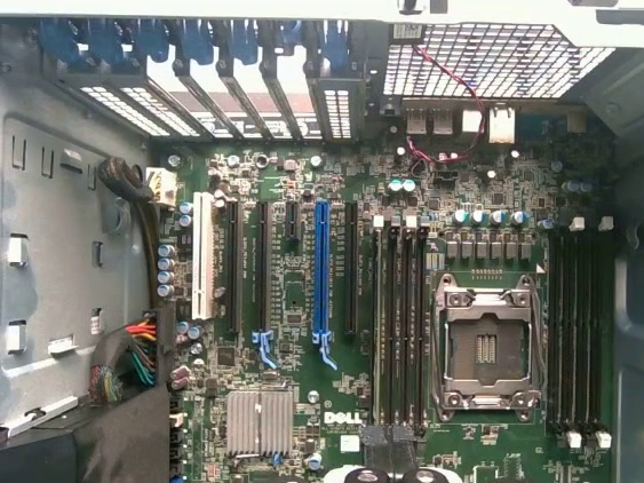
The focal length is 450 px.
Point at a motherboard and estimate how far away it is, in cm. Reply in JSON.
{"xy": [357, 287], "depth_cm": 31.7}
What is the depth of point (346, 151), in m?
0.320
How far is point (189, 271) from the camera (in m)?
0.318
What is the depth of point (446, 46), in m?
0.218
